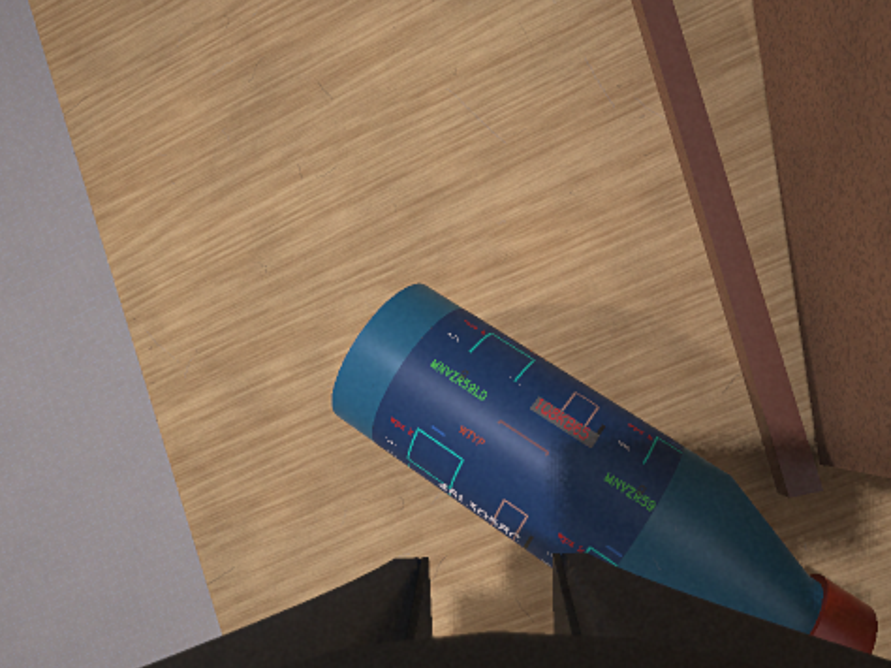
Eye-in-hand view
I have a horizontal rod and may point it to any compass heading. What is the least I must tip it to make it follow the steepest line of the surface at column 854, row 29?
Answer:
around 90°
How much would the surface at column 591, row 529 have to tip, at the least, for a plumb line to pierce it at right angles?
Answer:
around 14°
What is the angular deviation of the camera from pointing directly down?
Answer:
around 17°
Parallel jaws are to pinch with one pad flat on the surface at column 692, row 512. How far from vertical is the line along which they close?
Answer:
around 27°
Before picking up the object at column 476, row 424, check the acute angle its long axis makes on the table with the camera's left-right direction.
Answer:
around 33°
